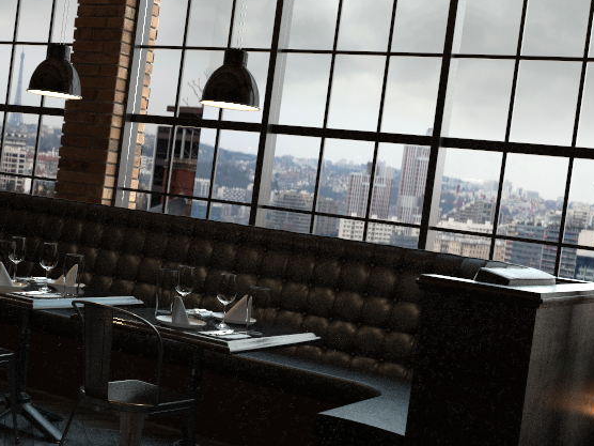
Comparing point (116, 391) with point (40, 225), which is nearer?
point (116, 391)

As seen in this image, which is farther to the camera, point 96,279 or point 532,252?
point 96,279

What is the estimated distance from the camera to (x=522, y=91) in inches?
225

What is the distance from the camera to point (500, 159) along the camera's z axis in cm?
577

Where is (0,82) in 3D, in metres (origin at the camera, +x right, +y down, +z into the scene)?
(-2.46, -1.16, 7.75)

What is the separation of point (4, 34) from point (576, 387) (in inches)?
219

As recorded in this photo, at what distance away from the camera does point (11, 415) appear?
17.1 feet

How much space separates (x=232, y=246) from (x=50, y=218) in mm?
1533

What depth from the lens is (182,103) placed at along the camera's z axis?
22.6 ft

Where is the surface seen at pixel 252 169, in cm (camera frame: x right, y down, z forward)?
(-31, -37, 658)

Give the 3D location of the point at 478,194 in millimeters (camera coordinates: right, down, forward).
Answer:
(1097, -175, 5821)

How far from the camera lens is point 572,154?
18.2ft

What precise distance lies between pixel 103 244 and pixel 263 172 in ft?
3.93

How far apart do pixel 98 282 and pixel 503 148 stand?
2768 mm

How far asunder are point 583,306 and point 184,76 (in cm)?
369

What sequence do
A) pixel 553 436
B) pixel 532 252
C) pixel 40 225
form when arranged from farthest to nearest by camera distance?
pixel 40 225 → pixel 532 252 → pixel 553 436

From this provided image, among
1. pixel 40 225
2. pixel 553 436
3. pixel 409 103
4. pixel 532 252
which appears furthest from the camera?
pixel 40 225

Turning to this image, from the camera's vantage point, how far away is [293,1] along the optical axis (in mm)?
6491

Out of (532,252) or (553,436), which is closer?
(553,436)

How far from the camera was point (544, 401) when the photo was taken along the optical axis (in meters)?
3.74

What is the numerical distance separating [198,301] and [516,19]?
2590mm

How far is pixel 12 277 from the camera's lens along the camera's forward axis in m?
5.28

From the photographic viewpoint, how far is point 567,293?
150 inches
